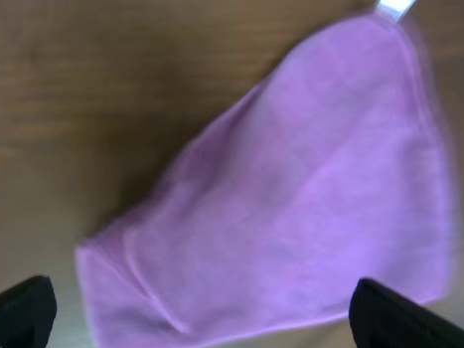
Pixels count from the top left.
Only counting the approach direction, the cloth seen at <300, 204> is forward of the fingertip plane by 6.0 inches.
Taken left-right from the claw, the cloth seen at <300, 204> is located 3.2 inches to the right.
